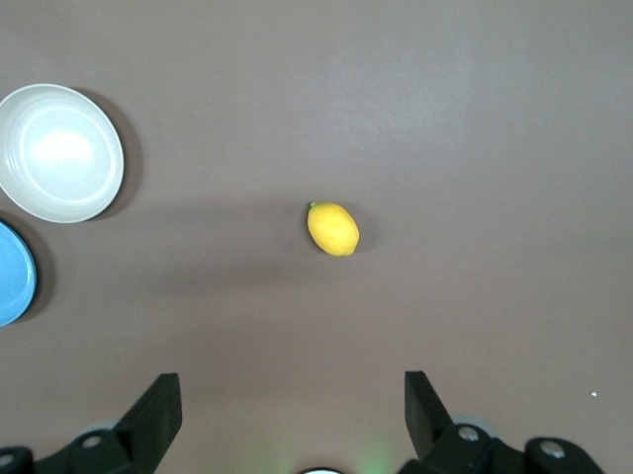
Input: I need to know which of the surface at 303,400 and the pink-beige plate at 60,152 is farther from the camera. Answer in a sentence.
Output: Ranking the surface at 303,400 and the pink-beige plate at 60,152 by depth, the farther comes out as the surface at 303,400.
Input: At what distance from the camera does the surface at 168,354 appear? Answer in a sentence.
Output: In camera coordinates, the surface at 168,354 has a depth of 64.7 centimetres.
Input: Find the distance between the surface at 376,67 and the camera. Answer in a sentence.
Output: The camera sees the surface at 376,67 at a depth of 53.7 centimetres.
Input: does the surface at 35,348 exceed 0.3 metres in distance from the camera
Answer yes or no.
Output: yes
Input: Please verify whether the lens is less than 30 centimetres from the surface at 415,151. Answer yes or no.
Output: no
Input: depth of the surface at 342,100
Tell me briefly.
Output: The surface at 342,100 sits 54.8 centimetres from the camera.
